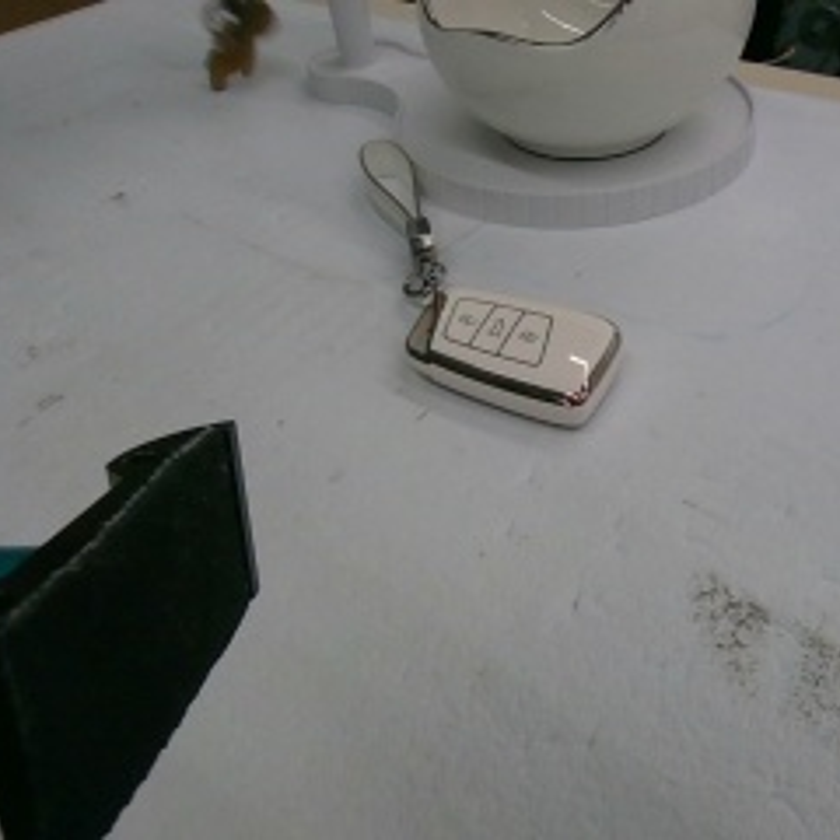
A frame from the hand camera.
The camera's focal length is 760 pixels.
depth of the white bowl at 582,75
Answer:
10.5in
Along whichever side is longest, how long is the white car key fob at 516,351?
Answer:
2.6in
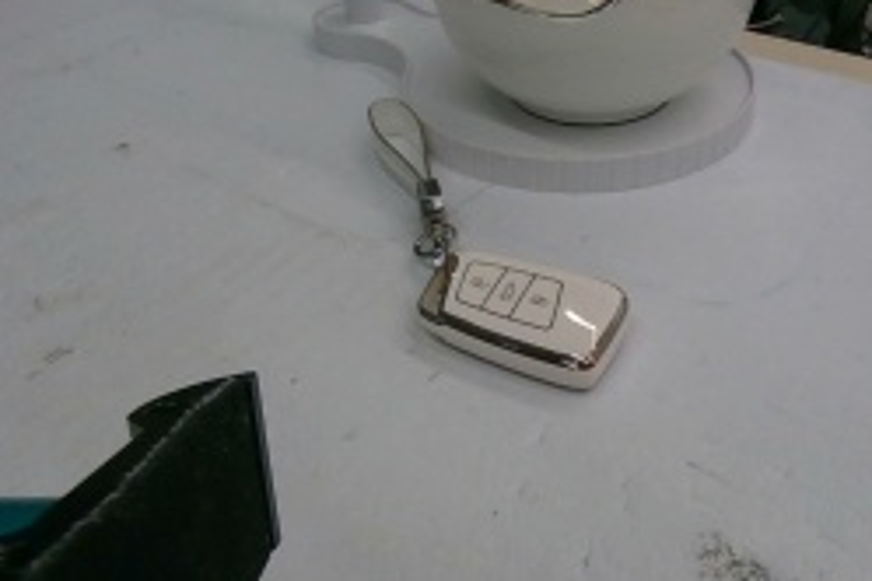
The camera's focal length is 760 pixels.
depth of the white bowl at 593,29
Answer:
10.6in
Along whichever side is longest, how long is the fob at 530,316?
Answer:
2.5in
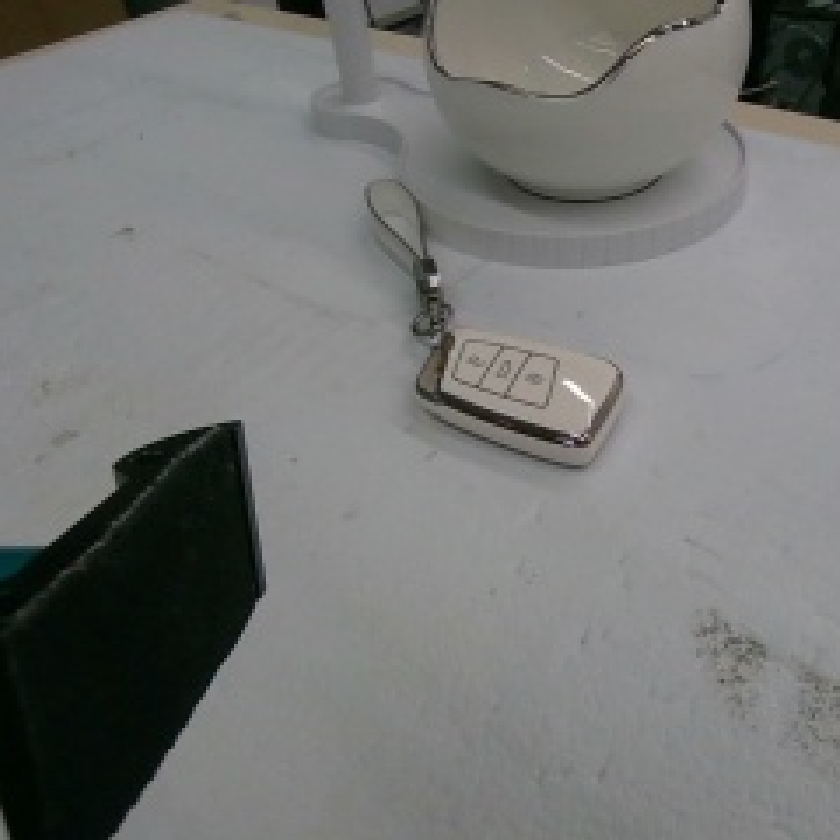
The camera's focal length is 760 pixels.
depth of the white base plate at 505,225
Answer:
12.5in
